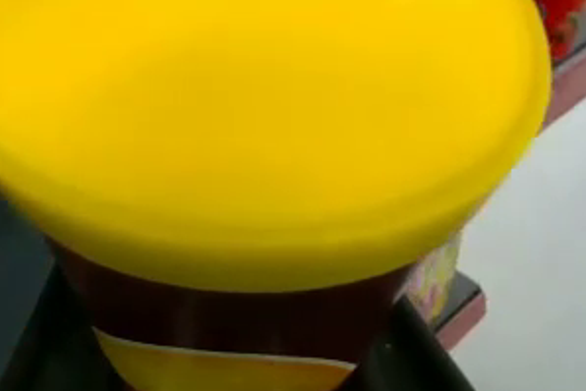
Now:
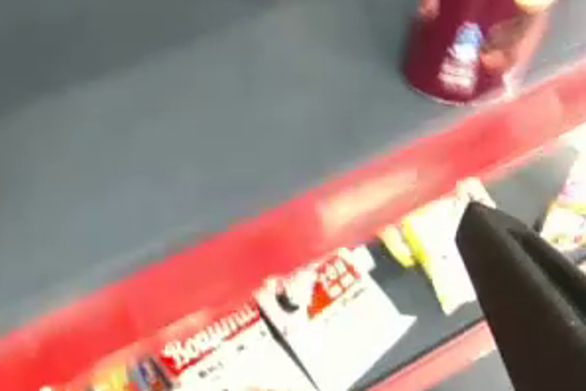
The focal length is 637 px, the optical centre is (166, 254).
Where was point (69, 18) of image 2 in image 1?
out of view
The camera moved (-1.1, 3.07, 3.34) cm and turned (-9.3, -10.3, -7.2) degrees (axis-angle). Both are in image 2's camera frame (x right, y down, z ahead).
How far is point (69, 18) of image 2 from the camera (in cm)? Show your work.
Match in image 1: out of view, so can't triangulate
Depth by eye ≈ 43.7 cm
